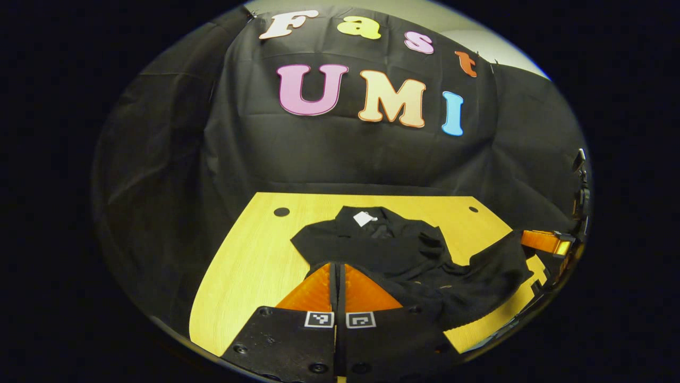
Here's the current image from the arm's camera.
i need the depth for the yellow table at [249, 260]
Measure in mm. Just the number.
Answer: 306
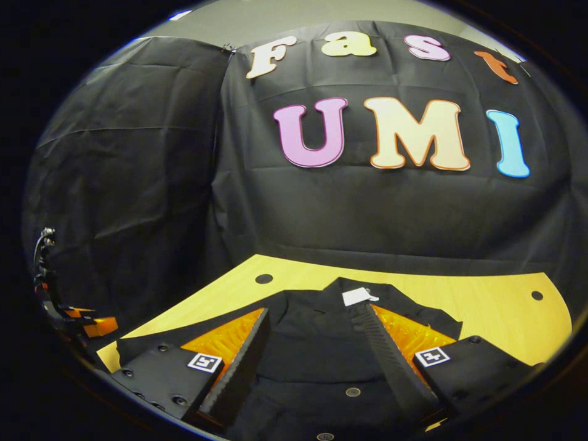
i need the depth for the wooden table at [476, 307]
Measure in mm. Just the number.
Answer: 279
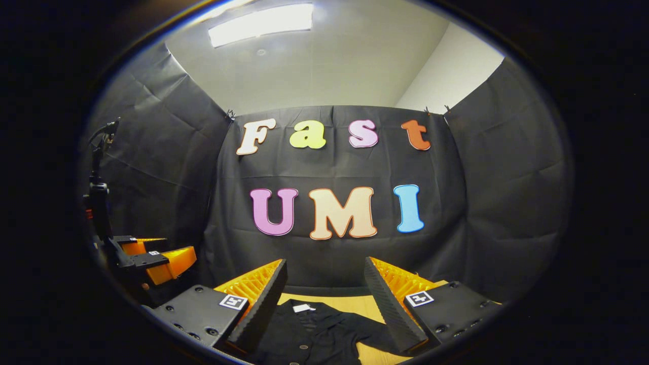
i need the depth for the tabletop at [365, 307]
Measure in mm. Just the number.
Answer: 561
